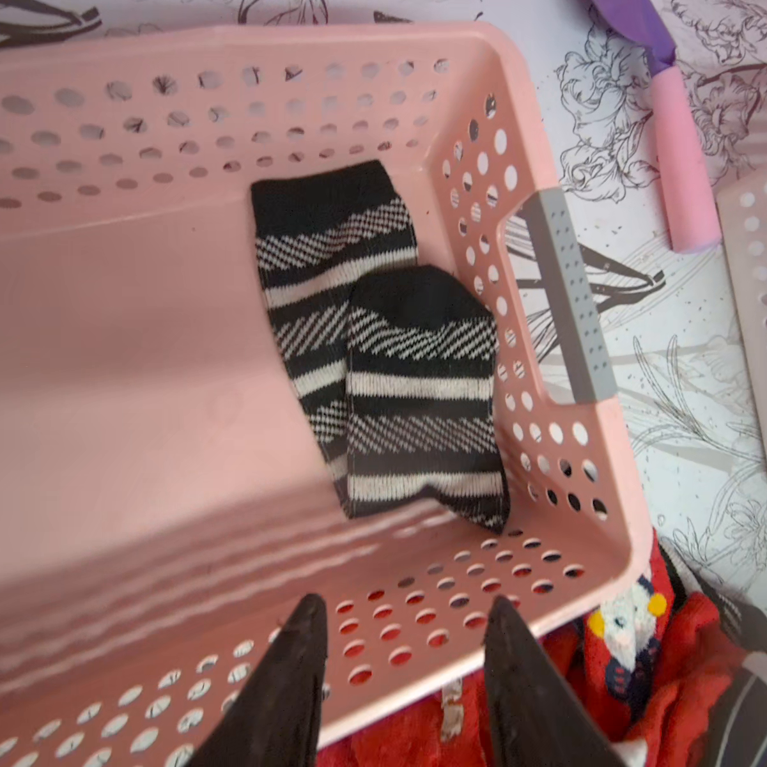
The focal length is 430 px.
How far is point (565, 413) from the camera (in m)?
0.18
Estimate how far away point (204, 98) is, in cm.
16.0
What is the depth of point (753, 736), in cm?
19.9
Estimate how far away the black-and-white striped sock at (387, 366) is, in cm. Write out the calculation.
Actual size ≈ 15.8 cm
Edge pixels: (353, 165), (411, 501)
Size in pixels = √((411 - 353)² + (501 - 165)²) = 341 px
Depth = focal length × actual size / size in pixels = 430 × 15.8 / 341 = 19.9 cm
